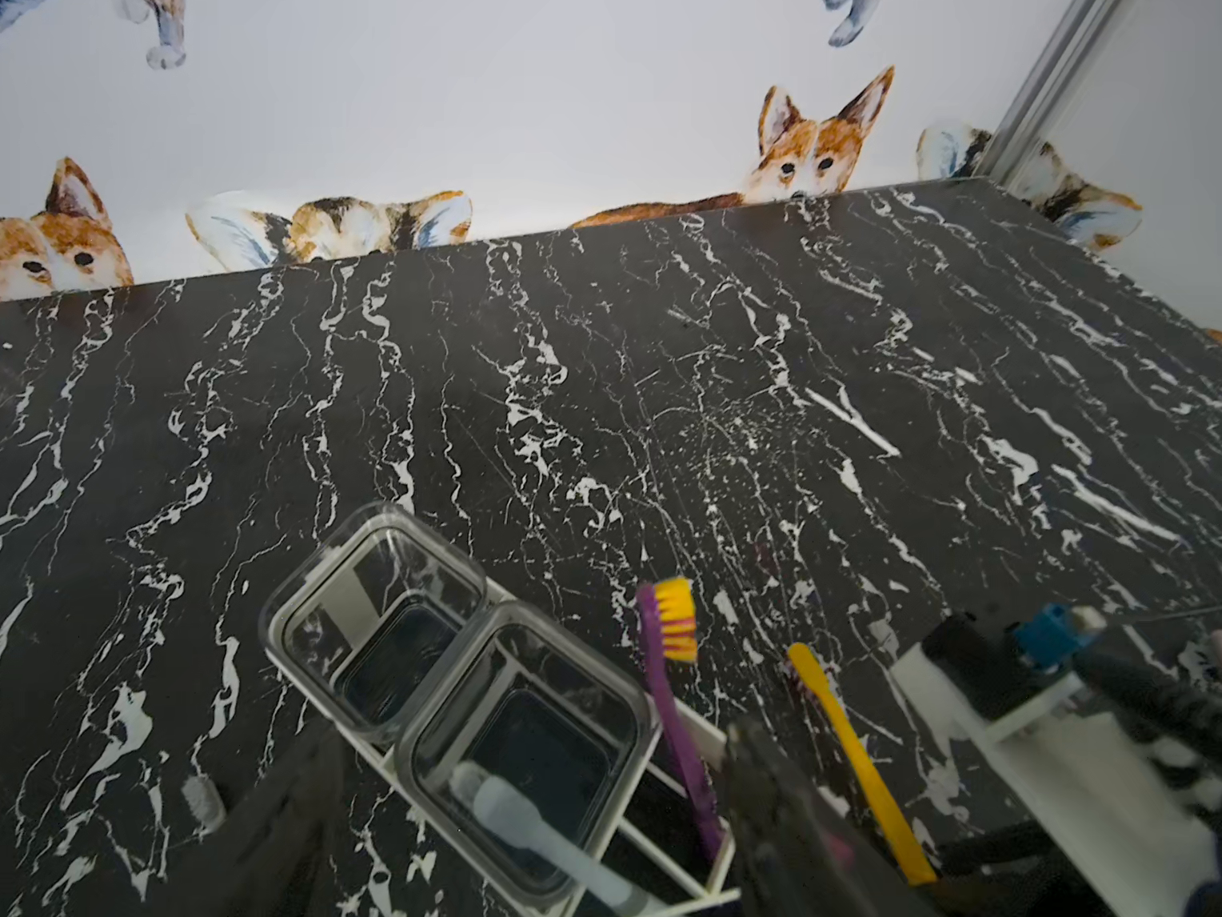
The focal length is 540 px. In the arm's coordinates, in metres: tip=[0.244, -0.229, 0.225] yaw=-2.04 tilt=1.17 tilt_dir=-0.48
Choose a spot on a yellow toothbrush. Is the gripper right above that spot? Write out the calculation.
Yellow toothbrush: at (920, 869)
Where the gripper would land: (523, 863)
Offset right in the picture ≈ 0.177 m
Offset up in the picture ≈ -0.004 m
Picture right, in the arm's axes = (cos(yaw), sin(yaw)) = (cos(-2.04), sin(-2.04)) = (-0.452, -0.892)
Picture up, in the arm's axes = (-sin(yaw), cos(yaw)) = (0.892, -0.452)
Move = offset right × picture right + offset up × picture up = 0.177 × (-0.452, -0.892) + (-0.004) × (0.892, -0.452) = (-0.084, -0.156) m
Goal = tip + move = (0.244, -0.229) + (-0.084, -0.156) = (0.160, -0.385) m
Distance to move = √((-0.084)² + (-0.156)²) = 0.177 m
Lined up (within 0.02 m)? 0.177 ≥ 0.02, so no
